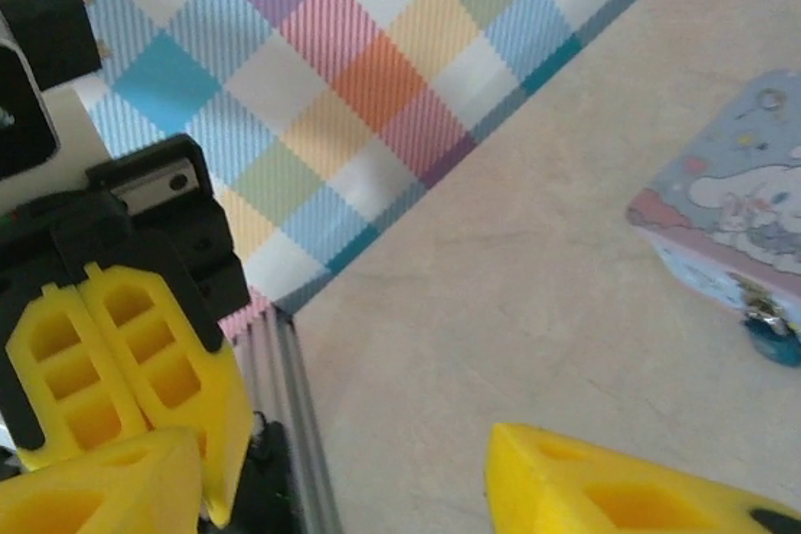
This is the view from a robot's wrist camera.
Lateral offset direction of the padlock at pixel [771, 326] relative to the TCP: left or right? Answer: Right
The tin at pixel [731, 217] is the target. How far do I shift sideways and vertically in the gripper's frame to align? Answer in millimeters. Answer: Right by 213 mm; down by 51 mm
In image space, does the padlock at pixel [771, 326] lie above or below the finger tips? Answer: Above
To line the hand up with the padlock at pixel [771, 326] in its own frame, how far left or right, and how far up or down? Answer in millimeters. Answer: Right by 230 mm; down by 100 mm
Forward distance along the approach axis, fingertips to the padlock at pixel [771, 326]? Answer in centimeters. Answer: 17.9 cm
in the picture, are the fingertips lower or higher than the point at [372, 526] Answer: Higher
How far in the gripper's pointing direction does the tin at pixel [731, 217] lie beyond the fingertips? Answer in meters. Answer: 0.212 m
